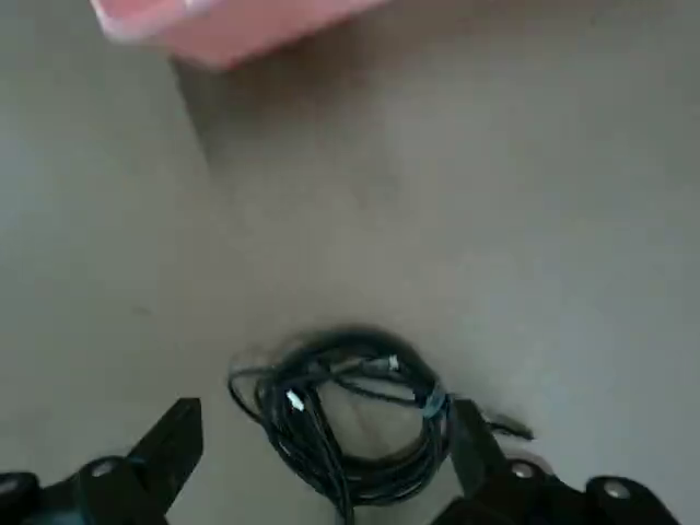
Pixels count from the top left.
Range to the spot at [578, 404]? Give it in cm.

approx. 30.9 centimetres

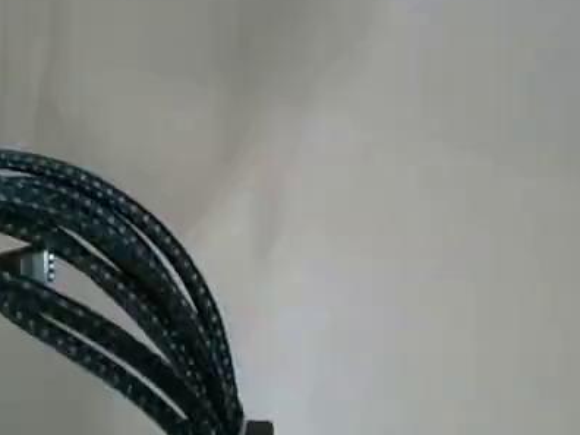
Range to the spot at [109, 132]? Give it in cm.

approx. 32.8 centimetres

